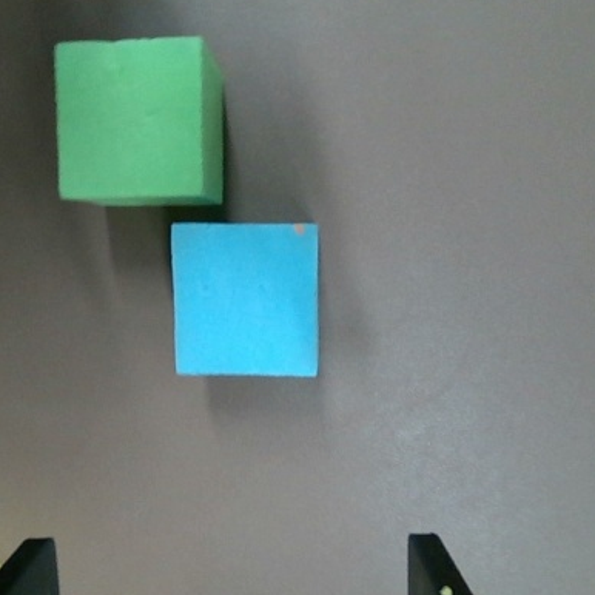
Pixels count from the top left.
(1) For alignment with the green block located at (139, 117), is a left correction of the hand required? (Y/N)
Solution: Y.
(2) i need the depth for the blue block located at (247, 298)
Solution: 240 millimetres.
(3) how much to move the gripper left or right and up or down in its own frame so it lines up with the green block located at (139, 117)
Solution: Move the gripper 41 millimetres left and 133 millimetres up.
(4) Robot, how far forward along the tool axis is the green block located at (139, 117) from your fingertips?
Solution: 88 millimetres.
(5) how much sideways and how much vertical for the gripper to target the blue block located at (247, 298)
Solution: 1 millimetre to the right, 62 millimetres up.
